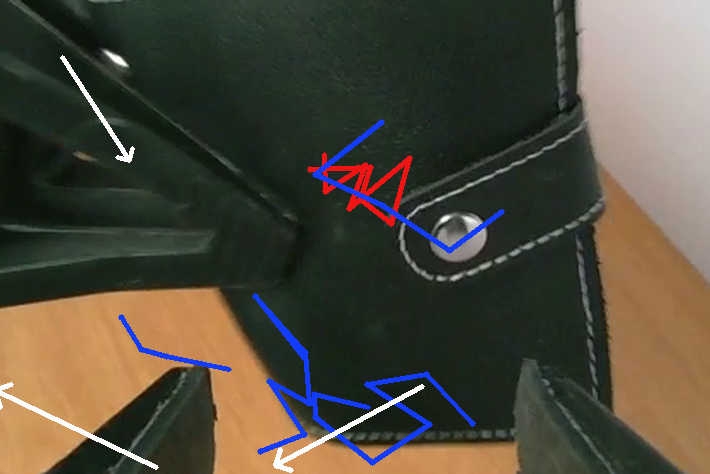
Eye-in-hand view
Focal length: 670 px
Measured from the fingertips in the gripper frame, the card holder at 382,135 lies 0.3 centimeters right, 2.6 centimeters up and 3.5 centimeters forward.
